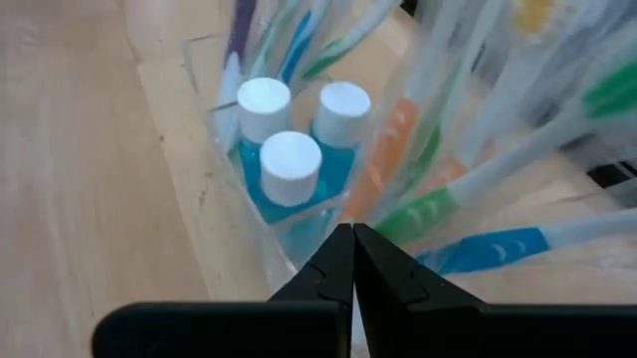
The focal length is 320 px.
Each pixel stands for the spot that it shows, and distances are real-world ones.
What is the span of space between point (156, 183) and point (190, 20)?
199 mm

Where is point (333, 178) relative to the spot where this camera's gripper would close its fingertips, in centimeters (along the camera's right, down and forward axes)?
(-0.4, -2.0, 2.8)

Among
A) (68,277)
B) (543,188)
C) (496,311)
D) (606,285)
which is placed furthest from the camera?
(543,188)

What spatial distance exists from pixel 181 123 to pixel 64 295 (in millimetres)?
133

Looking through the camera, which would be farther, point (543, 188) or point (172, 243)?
point (543, 188)

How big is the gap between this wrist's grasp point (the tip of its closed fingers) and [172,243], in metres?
0.129

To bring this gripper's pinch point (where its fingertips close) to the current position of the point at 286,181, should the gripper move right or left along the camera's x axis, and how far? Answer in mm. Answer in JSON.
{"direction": "left", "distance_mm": 22}

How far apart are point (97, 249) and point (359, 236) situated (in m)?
0.169

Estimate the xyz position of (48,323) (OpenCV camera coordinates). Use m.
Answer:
(-0.137, 0.072, 0.161)

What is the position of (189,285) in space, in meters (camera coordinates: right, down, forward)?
(-0.072, 0.058, 0.179)

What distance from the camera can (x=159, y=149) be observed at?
229 mm

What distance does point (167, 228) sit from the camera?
19.6cm

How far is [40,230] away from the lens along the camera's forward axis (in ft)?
0.613

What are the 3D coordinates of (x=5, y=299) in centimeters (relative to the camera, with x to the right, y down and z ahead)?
(-16.2, 6.1, 16.5)

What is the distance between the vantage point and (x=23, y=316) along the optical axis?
6.35 inches

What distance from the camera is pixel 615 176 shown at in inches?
10.09

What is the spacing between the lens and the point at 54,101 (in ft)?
0.800

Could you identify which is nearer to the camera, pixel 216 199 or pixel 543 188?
pixel 216 199

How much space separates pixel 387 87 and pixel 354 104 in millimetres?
165

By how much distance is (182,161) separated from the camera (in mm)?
226

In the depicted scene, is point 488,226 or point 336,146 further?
point 488,226

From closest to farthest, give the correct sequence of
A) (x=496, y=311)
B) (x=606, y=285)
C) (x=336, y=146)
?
(x=496, y=311) → (x=336, y=146) → (x=606, y=285)

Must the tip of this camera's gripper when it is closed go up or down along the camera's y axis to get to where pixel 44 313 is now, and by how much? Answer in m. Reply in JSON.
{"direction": "down", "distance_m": 0.049}

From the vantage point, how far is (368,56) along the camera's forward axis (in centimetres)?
32.1

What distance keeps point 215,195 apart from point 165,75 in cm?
13.3

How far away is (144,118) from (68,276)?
122mm

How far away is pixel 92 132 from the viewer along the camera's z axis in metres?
0.231
